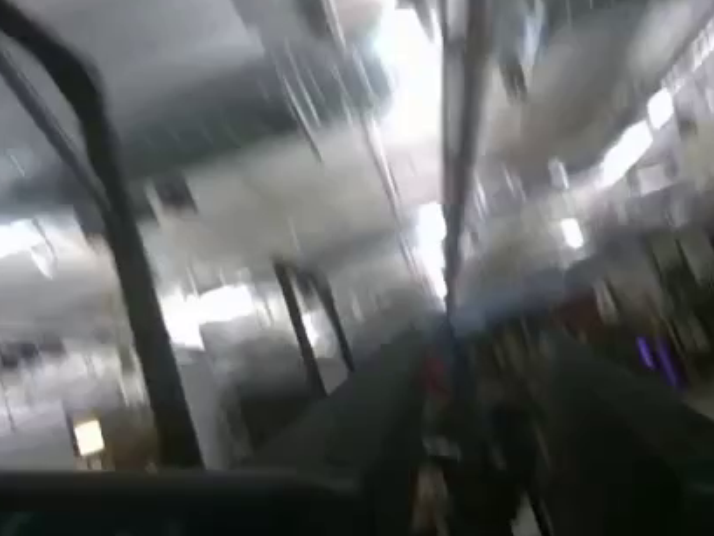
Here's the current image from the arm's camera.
> The point at (171,400) and the point at (550,67): which of them is farther from the lens?
The point at (550,67).
> The point at (683,198) and the point at (573,149): which of them is farther from the lens?
The point at (683,198).
> Checking: how far is the point at (196,297) from my camera right now?
3.81 metres.
> From where this photo was taken, how far away is the point at (241,351)?
4.23 metres.
